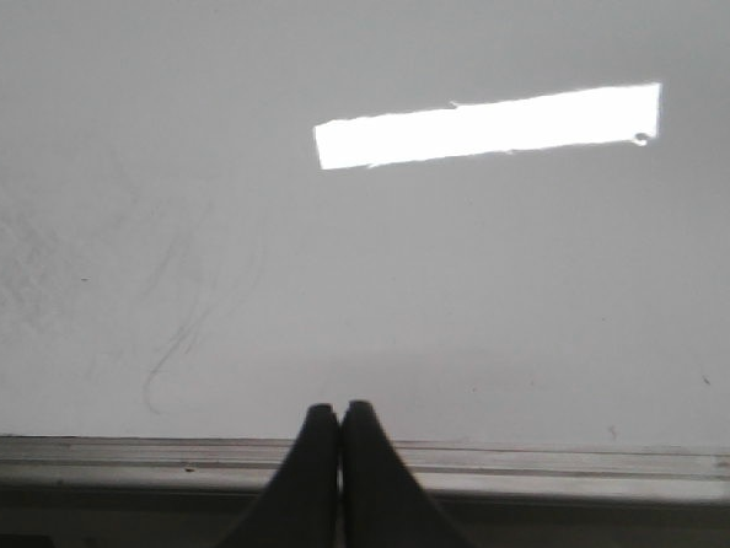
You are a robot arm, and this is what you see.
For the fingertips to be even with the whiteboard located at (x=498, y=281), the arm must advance one hundred twenty millimetres.
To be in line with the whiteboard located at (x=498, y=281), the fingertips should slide sixty-two millimetres to the right.
